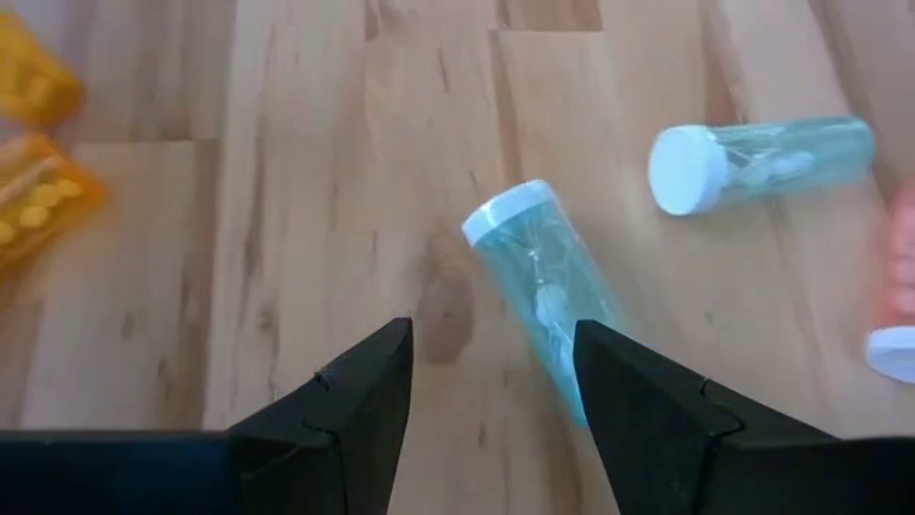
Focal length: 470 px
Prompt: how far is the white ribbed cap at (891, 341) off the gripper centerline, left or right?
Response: 11.3 centimeters right

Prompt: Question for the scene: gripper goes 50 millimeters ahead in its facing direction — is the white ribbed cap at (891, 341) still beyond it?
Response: no

